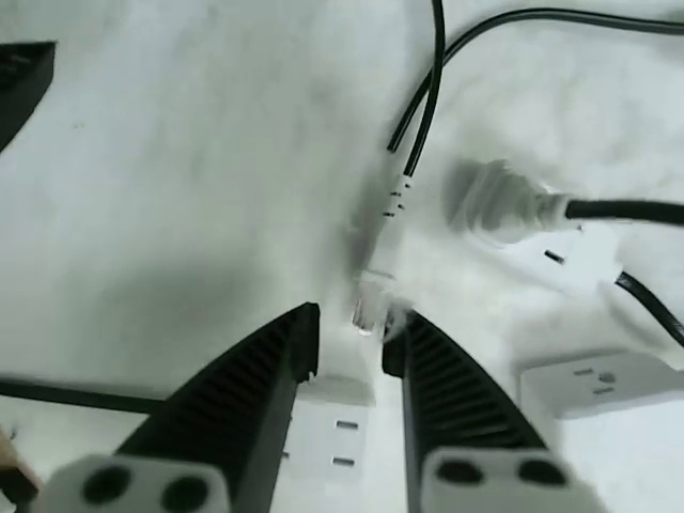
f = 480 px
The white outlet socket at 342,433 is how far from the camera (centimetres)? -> approximately 15.5 centimetres
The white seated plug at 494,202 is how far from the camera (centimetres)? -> approximately 14.4 centimetres
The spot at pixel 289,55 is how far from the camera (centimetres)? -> approximately 16.5 centimetres
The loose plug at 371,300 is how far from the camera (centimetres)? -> approximately 16.4 centimetres
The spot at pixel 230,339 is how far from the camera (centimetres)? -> approximately 16.9 centimetres
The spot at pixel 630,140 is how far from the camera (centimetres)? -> approximately 16.9 centimetres
